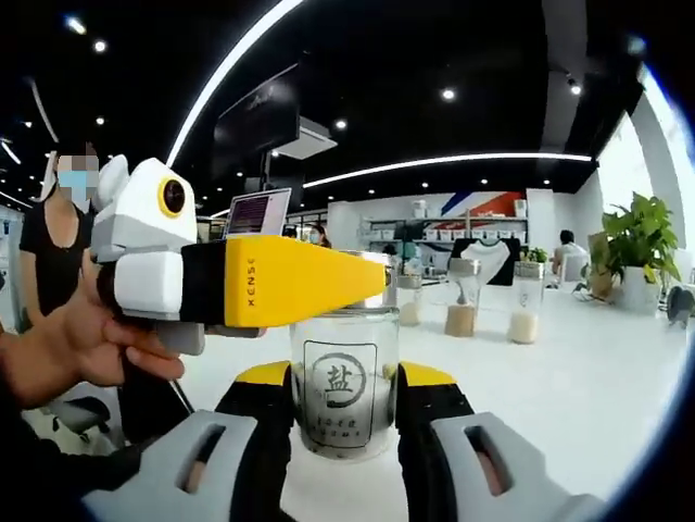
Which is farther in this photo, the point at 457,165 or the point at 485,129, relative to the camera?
the point at 457,165

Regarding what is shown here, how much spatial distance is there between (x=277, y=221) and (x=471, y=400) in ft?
2.608

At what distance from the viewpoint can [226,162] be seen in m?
0.871

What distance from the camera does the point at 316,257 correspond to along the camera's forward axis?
61 mm

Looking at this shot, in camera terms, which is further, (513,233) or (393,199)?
(393,199)

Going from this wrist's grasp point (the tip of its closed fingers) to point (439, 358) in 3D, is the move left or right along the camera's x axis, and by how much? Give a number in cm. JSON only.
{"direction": "right", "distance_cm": 10.4}

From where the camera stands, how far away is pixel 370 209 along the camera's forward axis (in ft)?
19.008

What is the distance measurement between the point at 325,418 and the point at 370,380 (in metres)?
0.026

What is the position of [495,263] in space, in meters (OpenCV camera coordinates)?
(0.803, 0.017, 1.038)

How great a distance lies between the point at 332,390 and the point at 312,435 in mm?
29

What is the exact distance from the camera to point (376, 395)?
0.081 m

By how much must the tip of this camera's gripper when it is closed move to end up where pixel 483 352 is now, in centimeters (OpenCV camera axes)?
(17.4, 6.8, 12.1)

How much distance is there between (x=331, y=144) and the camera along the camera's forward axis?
313.0 centimetres

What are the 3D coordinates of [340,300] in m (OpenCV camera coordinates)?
(-0.001, 0.011, 0.062)

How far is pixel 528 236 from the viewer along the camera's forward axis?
142.90 inches

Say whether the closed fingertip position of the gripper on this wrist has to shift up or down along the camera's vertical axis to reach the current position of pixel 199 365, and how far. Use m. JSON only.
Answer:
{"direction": "down", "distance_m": 0.056}

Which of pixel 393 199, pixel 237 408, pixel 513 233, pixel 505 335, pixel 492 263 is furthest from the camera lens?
pixel 393 199

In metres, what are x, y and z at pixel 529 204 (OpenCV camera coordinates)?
(3.963, -1.195, 3.662)

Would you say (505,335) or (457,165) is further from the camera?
(457,165)

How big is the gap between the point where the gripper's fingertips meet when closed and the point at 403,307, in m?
0.273

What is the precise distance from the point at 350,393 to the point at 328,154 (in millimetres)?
4786

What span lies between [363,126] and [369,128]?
0.124 m

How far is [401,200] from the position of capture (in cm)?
562.8

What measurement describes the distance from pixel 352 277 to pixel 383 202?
5.949 meters

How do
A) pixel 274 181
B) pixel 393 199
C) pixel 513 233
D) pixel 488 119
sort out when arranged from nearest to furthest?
pixel 274 181 → pixel 488 119 → pixel 513 233 → pixel 393 199

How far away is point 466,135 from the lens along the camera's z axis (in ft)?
9.939

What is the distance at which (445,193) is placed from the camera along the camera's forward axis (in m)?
5.160
